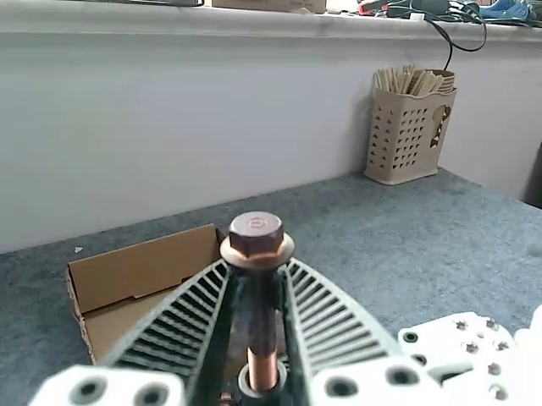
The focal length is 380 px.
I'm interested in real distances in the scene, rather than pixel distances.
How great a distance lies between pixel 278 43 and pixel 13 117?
33.4cm

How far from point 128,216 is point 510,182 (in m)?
0.983

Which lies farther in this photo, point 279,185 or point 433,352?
point 279,185

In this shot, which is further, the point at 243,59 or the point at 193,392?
the point at 243,59

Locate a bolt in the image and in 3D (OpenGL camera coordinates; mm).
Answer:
(257, 238), at (-4, -10, -107)

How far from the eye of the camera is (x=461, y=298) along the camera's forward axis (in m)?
0.419

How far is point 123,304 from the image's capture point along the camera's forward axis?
1.251 ft

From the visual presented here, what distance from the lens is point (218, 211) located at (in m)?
0.564

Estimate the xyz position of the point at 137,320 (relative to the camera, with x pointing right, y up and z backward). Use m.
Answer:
(-0.127, -0.112, -0.365)

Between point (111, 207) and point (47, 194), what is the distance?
0.246 feet

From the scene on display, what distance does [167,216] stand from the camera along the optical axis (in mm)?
548

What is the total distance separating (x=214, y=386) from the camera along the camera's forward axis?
3.55 inches

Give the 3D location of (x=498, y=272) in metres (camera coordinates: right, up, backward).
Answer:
(0.275, -0.085, -0.464)

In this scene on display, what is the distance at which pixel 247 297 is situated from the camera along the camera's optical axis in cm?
11.7

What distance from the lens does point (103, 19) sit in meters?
0.386

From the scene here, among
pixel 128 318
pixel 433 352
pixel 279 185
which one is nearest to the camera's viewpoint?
pixel 433 352

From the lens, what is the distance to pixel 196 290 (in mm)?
103

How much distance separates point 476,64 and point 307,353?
2.715ft
